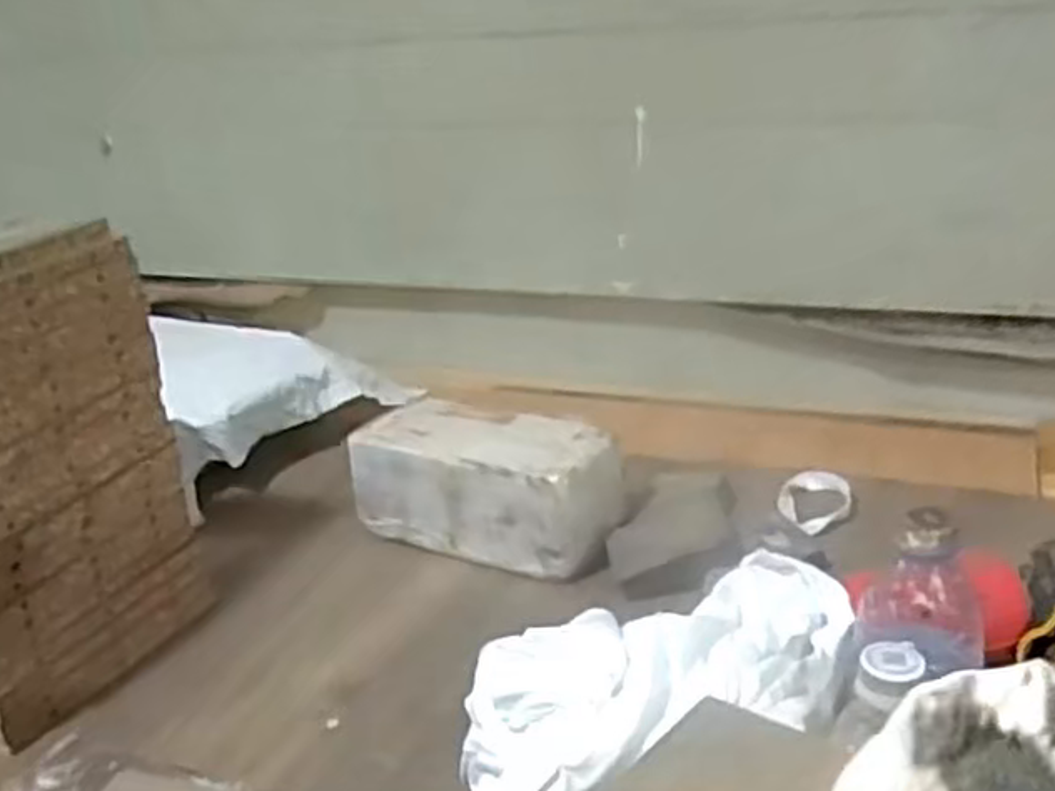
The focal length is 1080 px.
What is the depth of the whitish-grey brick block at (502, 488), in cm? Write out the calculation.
Edges: (350, 468), (625, 509)
Real size: about 24.9 cm
Size in pixels = sqrt((625 - 350)^2 + (509 - 468)^2) = 278 px
Depth = focal length * real size / size in pixels = 1080 * 24.9 / 278 = 96.7 cm
